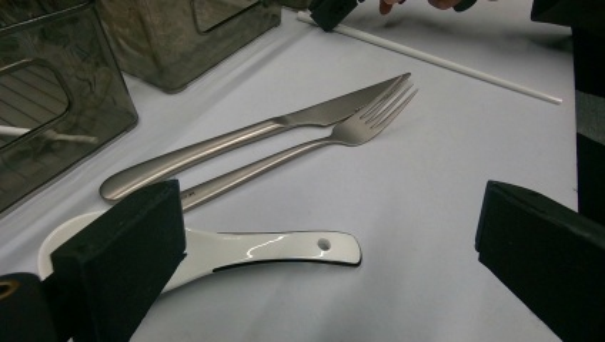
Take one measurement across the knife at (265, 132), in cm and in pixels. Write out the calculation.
Real size ≈ 19.8 cm
Opposite edges: (100, 191), (381, 92)
Size in the image = √((381 − 100)² + (191 − 92)²) = 298 px
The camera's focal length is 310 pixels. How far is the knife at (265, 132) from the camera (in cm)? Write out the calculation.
Distance = focal length × real size ÷ size in the image = 310 × 19.8 ÷ 298 = 20.6 cm
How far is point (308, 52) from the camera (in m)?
0.28
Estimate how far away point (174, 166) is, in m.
0.18
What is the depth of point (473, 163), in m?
0.20
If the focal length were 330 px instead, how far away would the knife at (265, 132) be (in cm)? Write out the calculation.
Distance = focal length × real size ÷ size in the image = 330 × 19.8 ÷ 298 = 21.9 cm
